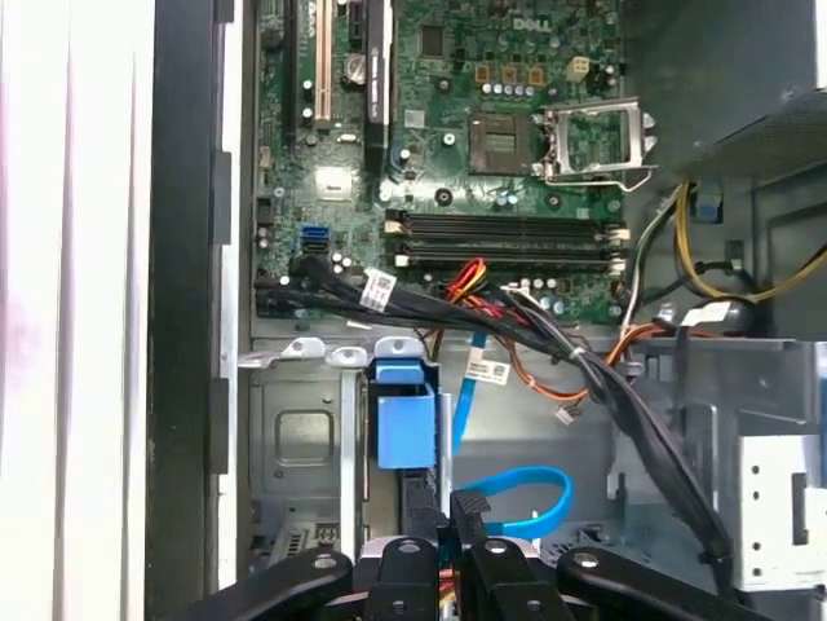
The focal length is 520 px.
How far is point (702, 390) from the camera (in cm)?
27.2
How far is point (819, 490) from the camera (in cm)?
20.3
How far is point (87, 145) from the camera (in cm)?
32.8
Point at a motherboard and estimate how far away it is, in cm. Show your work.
Location: (411, 117)
Endpoints: (257, 161), (622, 161)
Apparent size = 622 - 257 = 365 px
Actual size ≈ 24.0 cm
Distance from the camera = focal length · actual size / apparent size = 520 · 24.0 / 365 = 34.2 cm
